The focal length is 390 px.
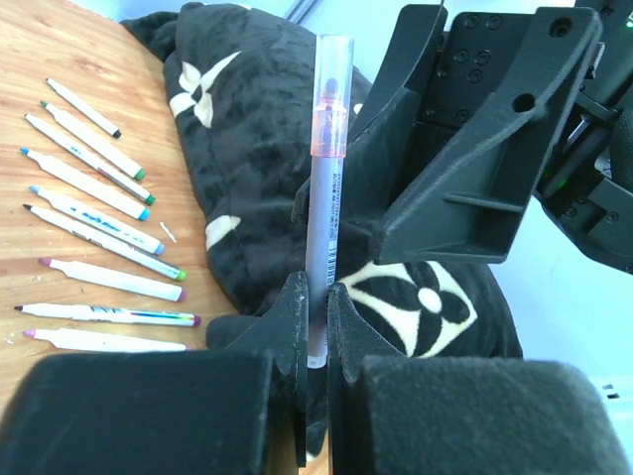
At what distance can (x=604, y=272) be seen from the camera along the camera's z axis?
55.8 centimetres

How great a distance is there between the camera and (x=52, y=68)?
42.6cm

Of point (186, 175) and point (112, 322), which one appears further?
point (186, 175)

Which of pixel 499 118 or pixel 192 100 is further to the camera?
pixel 192 100

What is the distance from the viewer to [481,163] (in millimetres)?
145

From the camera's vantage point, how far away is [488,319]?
377 mm

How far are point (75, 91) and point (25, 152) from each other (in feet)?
0.46

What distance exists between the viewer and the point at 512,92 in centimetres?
14.1

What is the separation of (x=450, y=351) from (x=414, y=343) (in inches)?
2.42

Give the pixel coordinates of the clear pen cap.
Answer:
(332, 94)

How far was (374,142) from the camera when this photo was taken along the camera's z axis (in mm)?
159

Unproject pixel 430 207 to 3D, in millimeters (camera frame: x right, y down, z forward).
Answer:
(38, -10, 129)

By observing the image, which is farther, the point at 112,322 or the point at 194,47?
the point at 194,47

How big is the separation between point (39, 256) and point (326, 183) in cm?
25.8

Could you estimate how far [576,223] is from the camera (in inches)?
8.77

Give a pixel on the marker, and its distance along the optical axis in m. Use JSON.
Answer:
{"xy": [319, 238], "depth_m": 0.134}

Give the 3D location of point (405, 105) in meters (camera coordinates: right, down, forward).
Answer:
(0.038, -0.057, 0.166)

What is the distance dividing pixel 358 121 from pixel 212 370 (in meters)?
0.14

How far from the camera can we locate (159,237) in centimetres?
37.9
